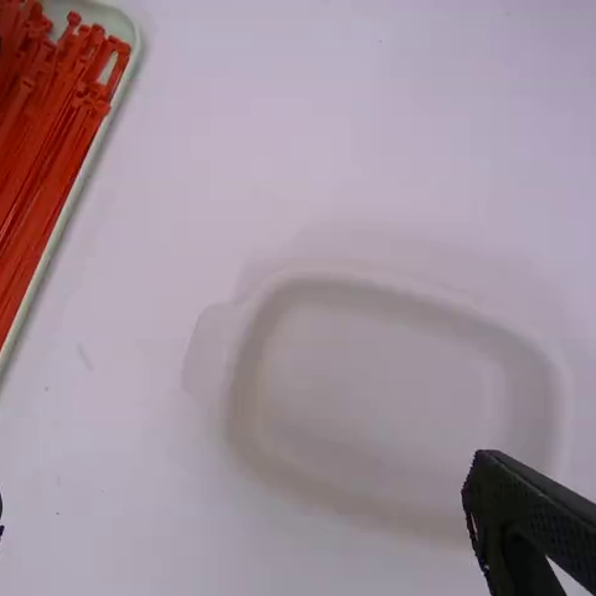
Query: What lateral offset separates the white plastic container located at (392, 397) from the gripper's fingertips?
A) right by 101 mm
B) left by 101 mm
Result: A)
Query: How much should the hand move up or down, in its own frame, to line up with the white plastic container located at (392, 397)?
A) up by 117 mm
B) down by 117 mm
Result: B)
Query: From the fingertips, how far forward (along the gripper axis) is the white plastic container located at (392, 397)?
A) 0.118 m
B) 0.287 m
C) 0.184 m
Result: C)
